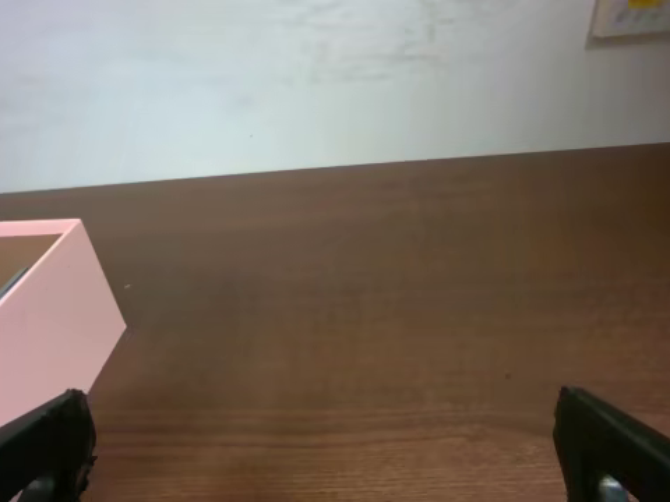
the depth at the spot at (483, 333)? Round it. 0.34 metres
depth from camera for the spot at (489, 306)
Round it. 0.37 metres
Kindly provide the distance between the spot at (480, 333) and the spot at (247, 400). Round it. 0.18 metres
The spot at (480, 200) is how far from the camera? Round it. 0.51 metres
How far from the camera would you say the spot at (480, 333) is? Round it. 0.34 metres
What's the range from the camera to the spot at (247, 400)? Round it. 0.30 metres
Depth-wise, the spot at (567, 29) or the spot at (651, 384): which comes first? The spot at (651, 384)
